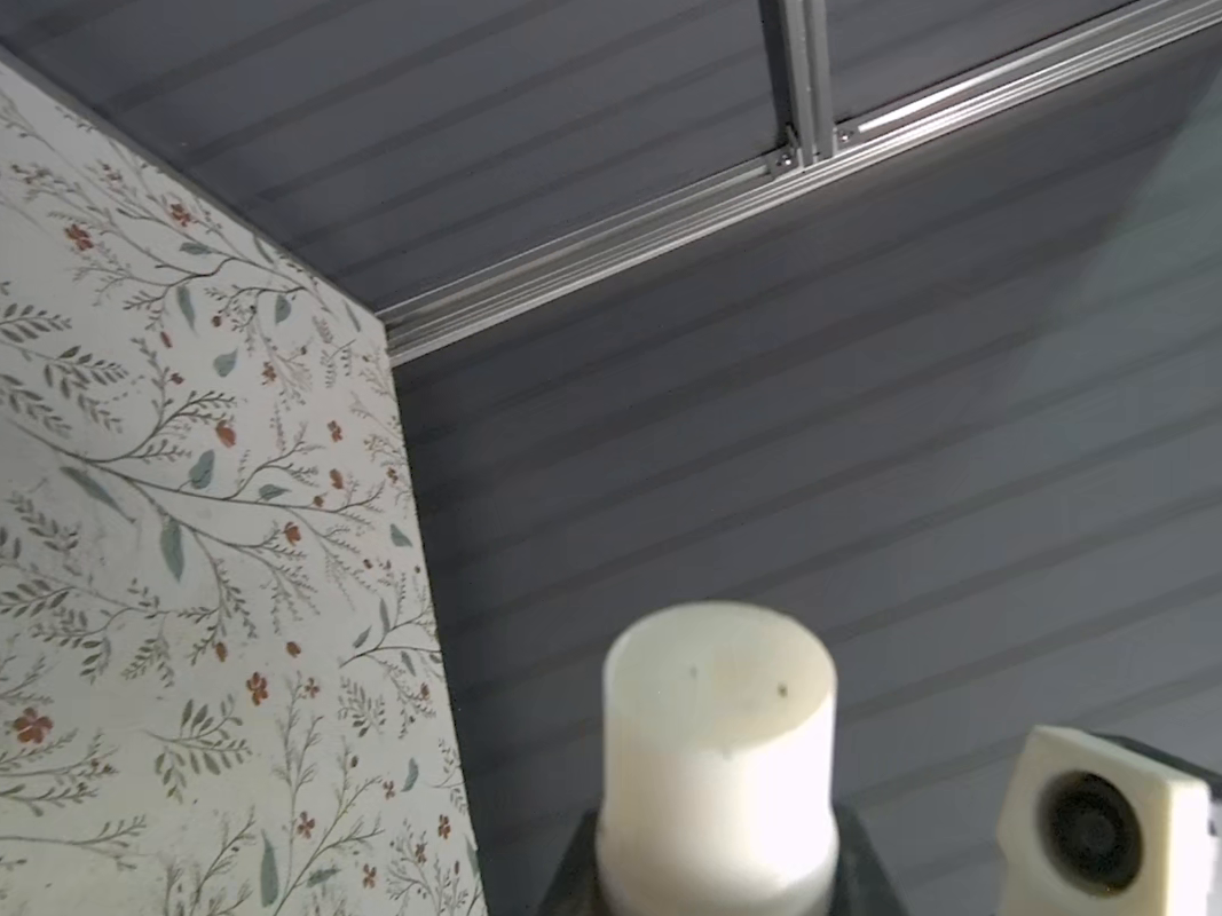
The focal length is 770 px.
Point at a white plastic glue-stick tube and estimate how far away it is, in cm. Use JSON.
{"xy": [717, 827], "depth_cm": 6.8}
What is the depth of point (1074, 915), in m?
0.159
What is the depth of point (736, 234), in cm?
75.2
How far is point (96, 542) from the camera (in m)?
0.377
